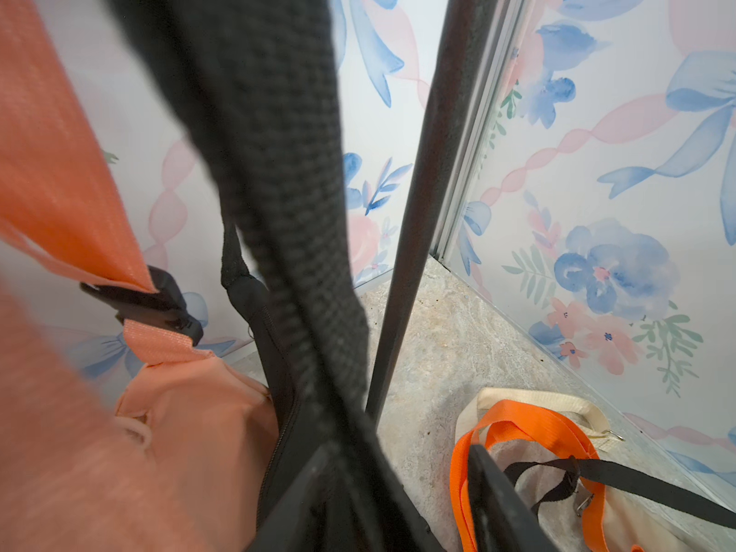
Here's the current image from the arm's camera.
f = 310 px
(1) Estimate the camera's range to the orange webbing strap at 517,420.
Solution: The camera is 0.354 m from the orange webbing strap at 517,420.
(2) To aim at the black webbing strap at 612,474, must I shift up or down in what my camera sees?
Solution: That's a move down.
(3) Q: lateral offset of the black webbing strap at 612,474 from the end effector's fingertips.
Solution: My estimate is 0.222 m to the right.
(4) How much more must the gripper move forward for its fingers to be level with the black webbing strap at 612,474?
Solution: The black webbing strap at 612,474 is 0.142 m ahead.
(5) For the next grasp on the orange webbing strap at 517,420, shift left or shift right?
Solution: Right, no doubt.
